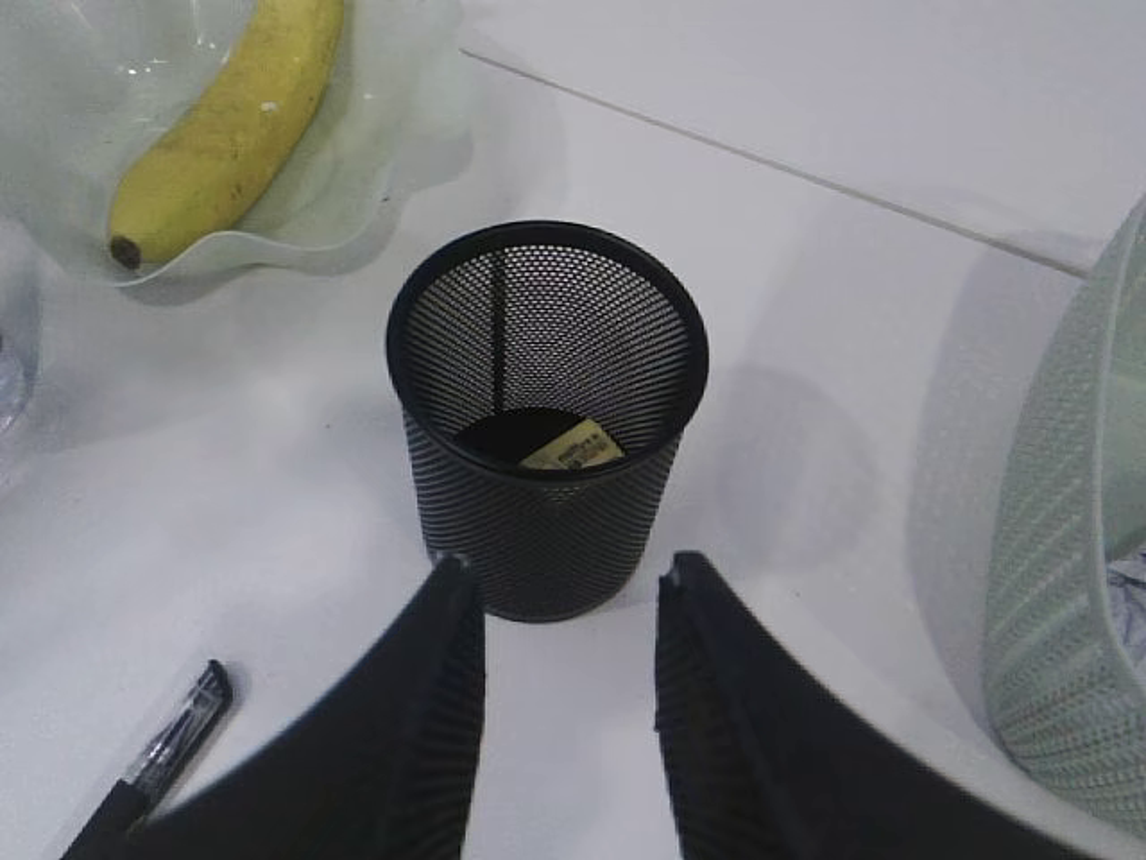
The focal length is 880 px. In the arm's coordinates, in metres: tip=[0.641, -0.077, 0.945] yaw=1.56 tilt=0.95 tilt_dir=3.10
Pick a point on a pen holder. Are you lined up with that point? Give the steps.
Pen holder: pixel (547, 421)
Spot straight below the gripper: (539, 758)
Gap right in the picture ≈ 0.002 m
Gap up in the picture ≈ 0.115 m
Picture right, in the arm's axes = (cos(yaw), sin(yaw)) = (cos(1.56), sin(1.56)) = (0.011, 1.000)
Picture up, in the arm's axes = (-sin(yaw), cos(yaw)) = (-1.000, 0.011)
Move = gap right · picture right + gap up · picture up = 0.002 · (0.011, 1.000) + 0.115 · (-1.000, 0.011) = (-0.115, 0.003) m
Target = tip + move = (0.641, -0.077) + (-0.115, 0.003) = (0.526, -0.074) m
Length of the move = √((-0.115)² + 0.003²) = 0.115 m
Lined up (within 0.02 m)? 0.115 ≥ 0.02, so no
